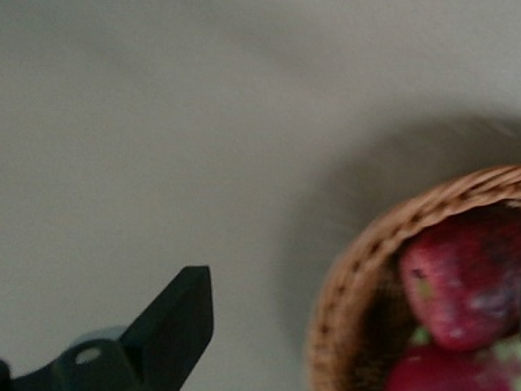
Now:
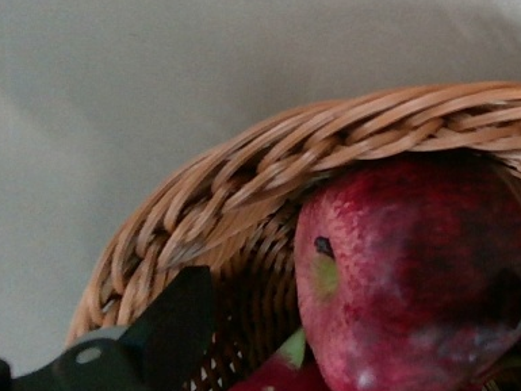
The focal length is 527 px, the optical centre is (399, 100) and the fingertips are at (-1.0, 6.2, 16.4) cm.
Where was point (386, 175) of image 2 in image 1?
[439, 230]
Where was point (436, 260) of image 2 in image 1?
[473, 265]
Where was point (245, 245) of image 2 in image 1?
[376, 287]
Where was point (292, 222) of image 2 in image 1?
[394, 267]
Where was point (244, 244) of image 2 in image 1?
[375, 287]
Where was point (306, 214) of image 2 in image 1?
[403, 260]
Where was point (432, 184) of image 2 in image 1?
[461, 229]
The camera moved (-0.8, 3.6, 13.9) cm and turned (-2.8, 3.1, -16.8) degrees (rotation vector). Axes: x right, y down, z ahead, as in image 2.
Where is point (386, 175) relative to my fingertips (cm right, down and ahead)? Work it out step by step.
Same point in image 1: (439, 230)
Lens distortion: small
Without the rotation = (439, 230) rotated by (2.8, -3.1, 16.8) degrees = (375, 205)
Parallax in y = 205 - 175 = 30 px
Pixels from centre = 205 - 100 = 105 px
Depth = (focal length * move down - pixels from centre * move ahead) / parallax = (527 * 3.6 - 105 * 13.9) / 30 = (1897.2 - 1459.5) / 30 = 437.7 / 30 = 14.6 cm
Right of the camera = (x - centre x) * depth / focal length = (386 - 399) * 14.6 / 527 = -0.4 cm
Down from the camera = (y - centre y) * depth / focal length = (175 - 100) * 14.6 / 527 = 2.1 cm
From the fingertips = (right, down, depth) - fingertips = (-0.4, 2.1, 14.6) - (-1.0, 6.2, 16.4) = (0.6, -4.1, -1.8) cm
Between the fingers? no
